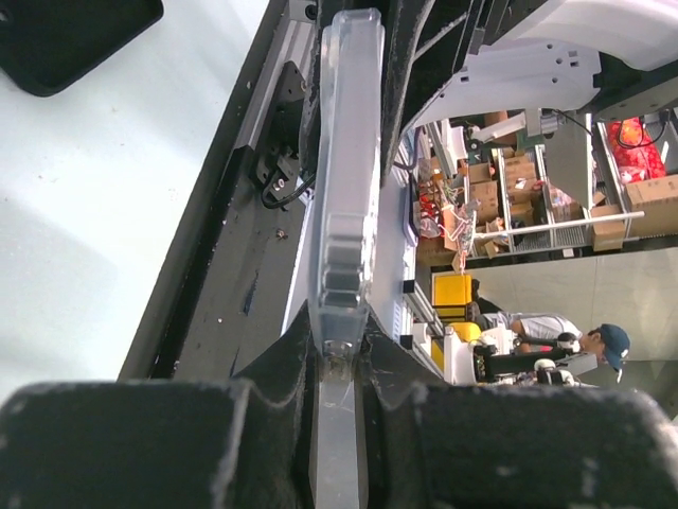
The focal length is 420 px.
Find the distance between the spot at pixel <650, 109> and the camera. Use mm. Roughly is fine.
394

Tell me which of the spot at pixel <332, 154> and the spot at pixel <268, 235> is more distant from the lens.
spot at pixel <268, 235>

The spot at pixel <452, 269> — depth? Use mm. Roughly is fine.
4341

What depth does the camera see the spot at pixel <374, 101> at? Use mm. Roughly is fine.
80

